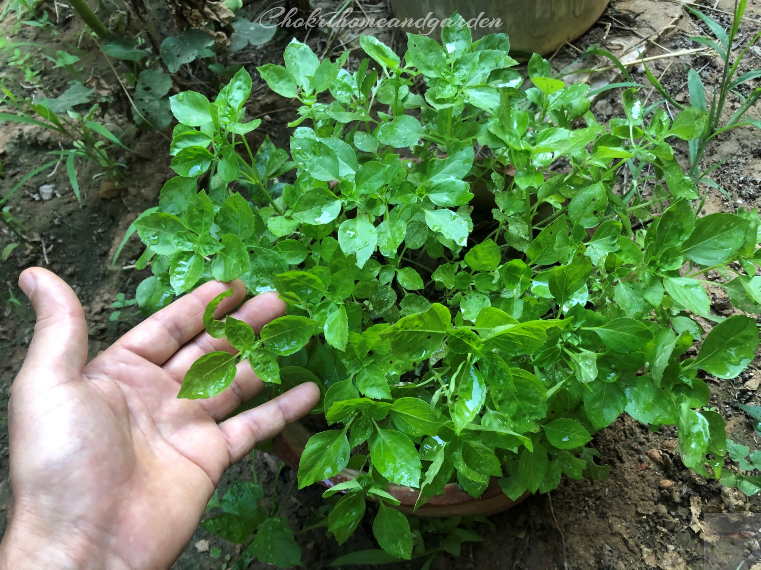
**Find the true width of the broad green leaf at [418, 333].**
2.3 centimeters, roughly.

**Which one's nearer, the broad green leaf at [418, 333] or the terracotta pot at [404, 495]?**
It looks like the broad green leaf is nearer.

